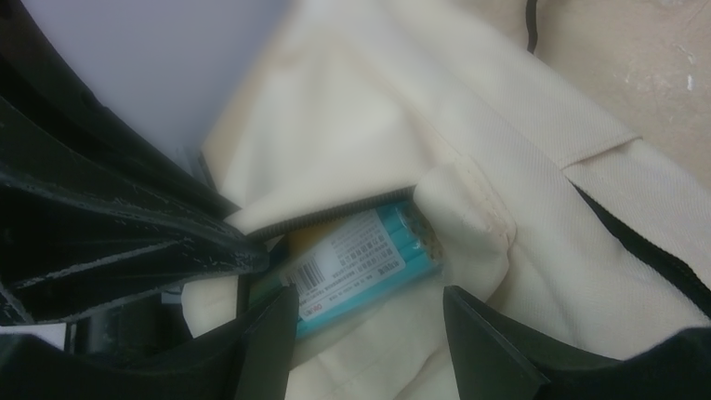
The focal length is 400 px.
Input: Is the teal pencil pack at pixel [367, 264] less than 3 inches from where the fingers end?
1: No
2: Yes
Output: 2
